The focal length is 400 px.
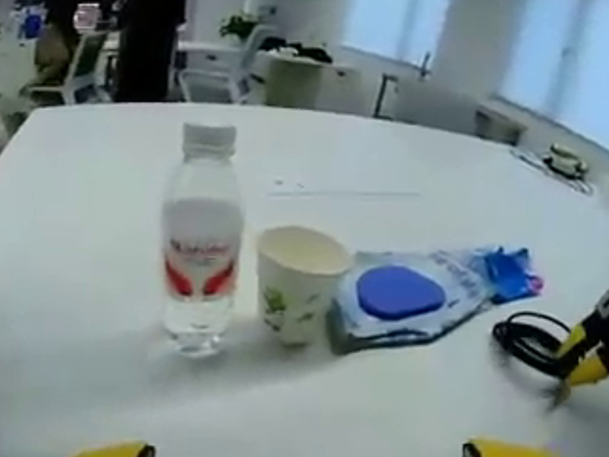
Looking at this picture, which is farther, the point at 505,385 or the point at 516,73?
the point at 516,73

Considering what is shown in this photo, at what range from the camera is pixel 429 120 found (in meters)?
1.682

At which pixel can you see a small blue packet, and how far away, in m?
[511,272], 0.495 m

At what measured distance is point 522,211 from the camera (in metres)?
0.808

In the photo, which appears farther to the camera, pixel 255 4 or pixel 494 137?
pixel 255 4

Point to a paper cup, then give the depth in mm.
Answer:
(300, 281), 285 mm

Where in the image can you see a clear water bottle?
(202, 239)

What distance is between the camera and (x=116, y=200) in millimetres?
482

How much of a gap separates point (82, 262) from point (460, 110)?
176.1cm

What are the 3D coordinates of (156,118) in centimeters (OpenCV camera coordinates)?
(-33.6, -25.8, 85.4)

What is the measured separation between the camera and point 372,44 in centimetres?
390.5

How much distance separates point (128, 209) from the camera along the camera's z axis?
46.7 centimetres

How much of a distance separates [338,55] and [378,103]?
4.442 ft

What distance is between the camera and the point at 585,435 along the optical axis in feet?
0.878

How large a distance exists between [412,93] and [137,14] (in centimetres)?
172.1

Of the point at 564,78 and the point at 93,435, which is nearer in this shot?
the point at 93,435

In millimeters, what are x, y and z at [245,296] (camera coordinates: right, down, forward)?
(-54, 62, 364)

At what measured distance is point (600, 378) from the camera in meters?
0.270

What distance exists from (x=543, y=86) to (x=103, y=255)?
292.5 cm

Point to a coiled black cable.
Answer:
[532,338]

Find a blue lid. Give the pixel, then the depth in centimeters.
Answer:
(403,296), 39.5 centimeters

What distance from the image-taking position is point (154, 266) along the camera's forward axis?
376mm
